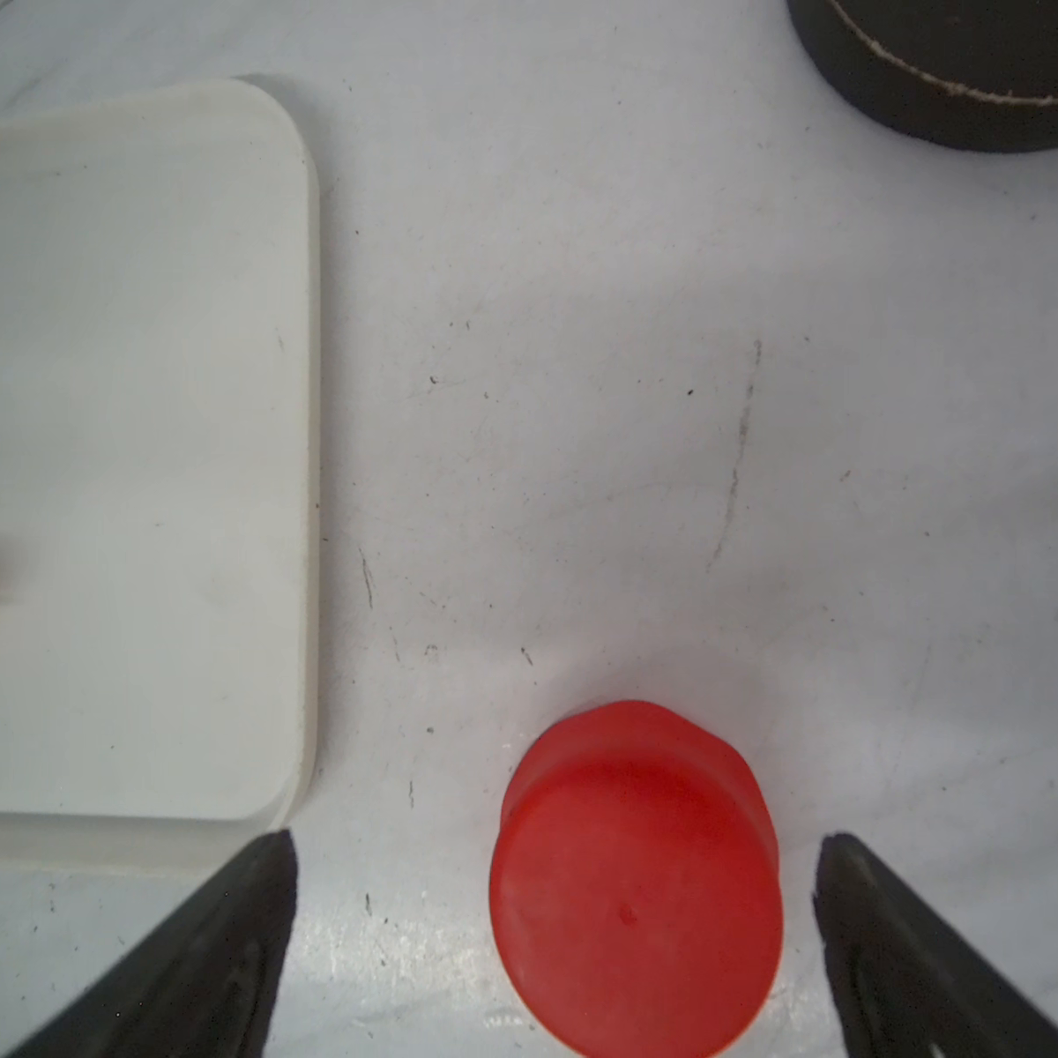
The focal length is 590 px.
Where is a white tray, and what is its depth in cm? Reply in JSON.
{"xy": [99, 275], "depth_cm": 19.6}
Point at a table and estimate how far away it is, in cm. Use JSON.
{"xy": [923, 460], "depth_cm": 15.2}
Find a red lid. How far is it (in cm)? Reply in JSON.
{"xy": [632, 879], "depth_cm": 12.7}
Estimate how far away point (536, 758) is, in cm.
15.2
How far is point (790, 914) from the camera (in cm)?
15.0
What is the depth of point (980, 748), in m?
0.14
